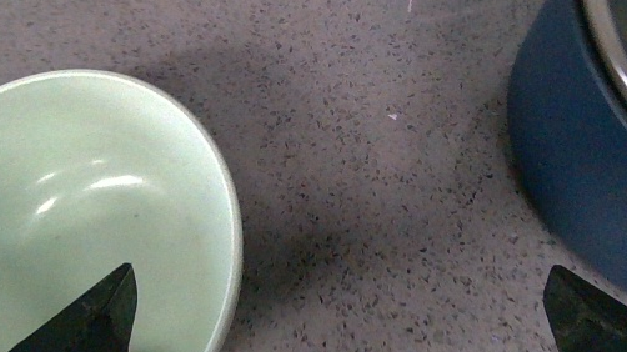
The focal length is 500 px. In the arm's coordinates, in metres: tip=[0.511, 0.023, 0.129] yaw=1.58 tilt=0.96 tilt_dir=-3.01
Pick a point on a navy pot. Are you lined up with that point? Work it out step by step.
Navy pot: pixel (600, 174)
Where the gripper would land if lowered straight down: (348, 326)
Gap right in the image: about 0.072 m
Gap up in the image: about 0.033 m
Image right, in the arm's axes = (cos(yaw), sin(yaw)) = (cos(1.58), sin(1.58)) = (-0.009, 1.000)
Image up, in the arm's axes = (-sin(yaw), cos(yaw)) = (-1.000, -0.009)
Move = gap right * image right + gap up * image up = 0.072 * (-0.009, 1.000) + 0.033 * (-1.000, -0.009) = (-0.034, 0.072) m
Target = tip + move = (0.511, 0.023) + (-0.034, 0.072) = (0.477, 0.095) m
Distance to move = sqrt((-0.034)^2 + 0.072^2) = 0.080 m
Lined up (within 0.02 m)? 0.080 >= 0.02, so no
